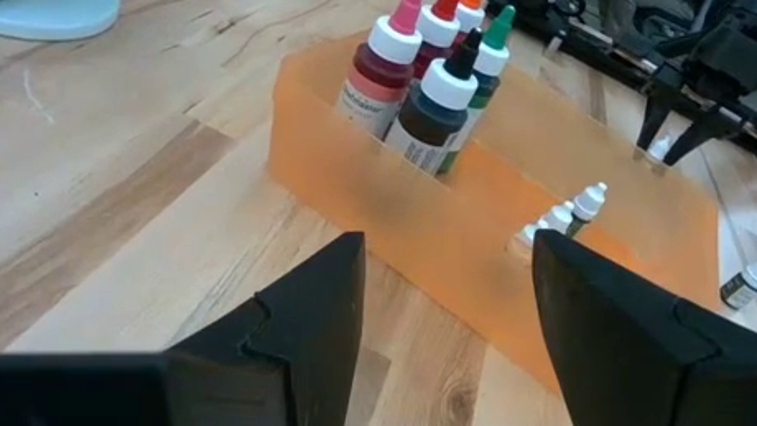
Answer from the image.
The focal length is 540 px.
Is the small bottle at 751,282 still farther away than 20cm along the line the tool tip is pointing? yep
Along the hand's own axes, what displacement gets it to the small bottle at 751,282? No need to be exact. Move the gripper 25cm right, 16cm down and 25cm forward.
